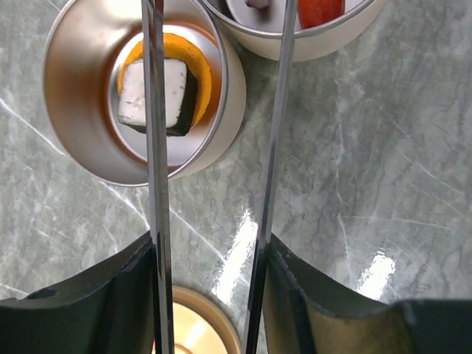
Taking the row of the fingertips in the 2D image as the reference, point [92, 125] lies above it.
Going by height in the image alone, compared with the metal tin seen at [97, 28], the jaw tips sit lower.
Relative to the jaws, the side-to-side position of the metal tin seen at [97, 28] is 8 cm left.
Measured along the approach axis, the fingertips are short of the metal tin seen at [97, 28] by 13 cm.
